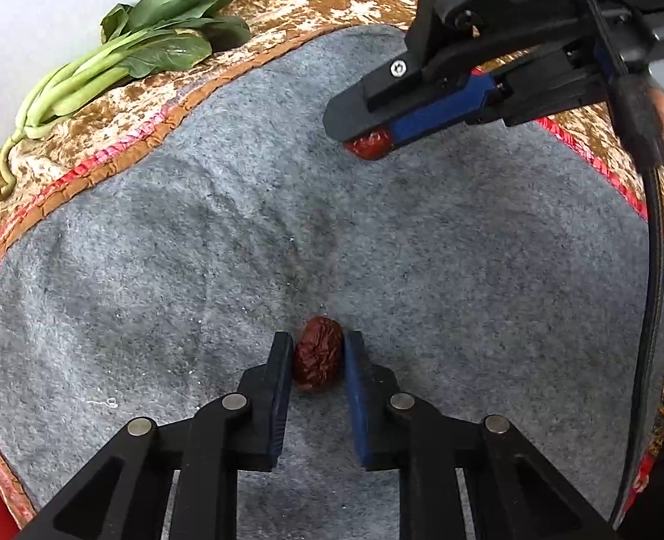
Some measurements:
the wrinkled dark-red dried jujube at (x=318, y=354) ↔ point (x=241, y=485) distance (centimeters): 6
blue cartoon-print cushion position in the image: Not in this picture
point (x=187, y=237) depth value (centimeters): 13
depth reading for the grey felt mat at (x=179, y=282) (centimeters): 12
